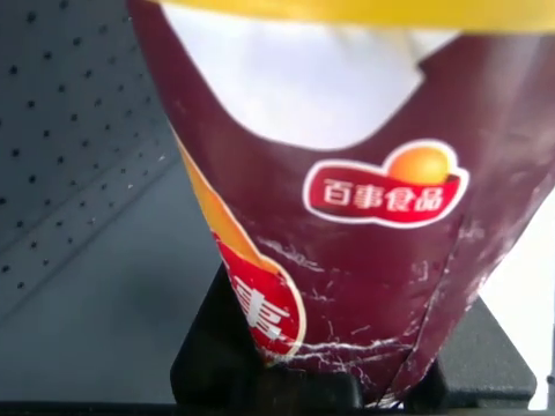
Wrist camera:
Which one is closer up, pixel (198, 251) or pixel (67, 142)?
Pixel (67, 142).
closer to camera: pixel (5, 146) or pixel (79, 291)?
Pixel (5, 146).
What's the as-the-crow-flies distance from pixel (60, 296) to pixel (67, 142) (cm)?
Roughly 12.4cm.
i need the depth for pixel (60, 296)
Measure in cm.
Roughly 31.4cm.
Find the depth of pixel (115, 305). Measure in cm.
Roughly 31.3cm.
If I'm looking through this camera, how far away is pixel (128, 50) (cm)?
Roughly 31.9cm.
